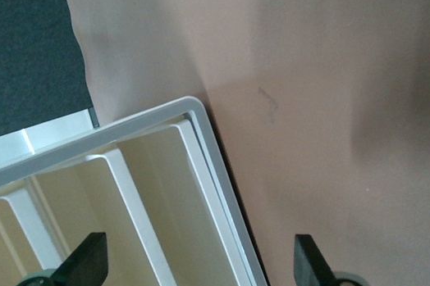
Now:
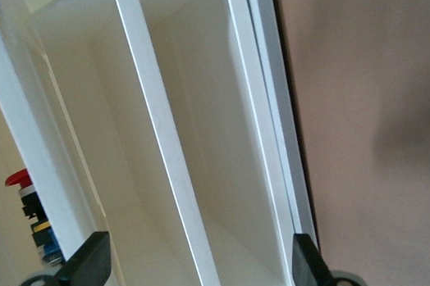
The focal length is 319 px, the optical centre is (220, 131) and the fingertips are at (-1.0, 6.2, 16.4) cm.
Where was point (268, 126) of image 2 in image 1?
[218, 205]
